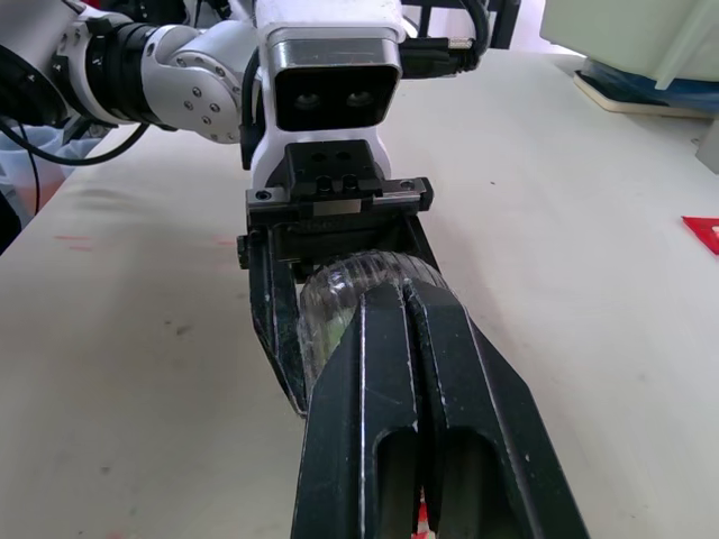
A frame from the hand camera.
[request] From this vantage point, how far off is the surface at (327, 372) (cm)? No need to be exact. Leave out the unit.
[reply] 7
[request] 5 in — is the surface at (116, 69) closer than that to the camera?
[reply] No
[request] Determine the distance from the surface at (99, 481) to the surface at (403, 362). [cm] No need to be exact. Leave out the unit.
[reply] 17
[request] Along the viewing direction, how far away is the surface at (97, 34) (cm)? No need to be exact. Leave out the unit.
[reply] 26
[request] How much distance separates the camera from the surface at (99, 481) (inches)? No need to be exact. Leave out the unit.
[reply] 7
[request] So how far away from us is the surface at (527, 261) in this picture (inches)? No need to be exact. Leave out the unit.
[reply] 12
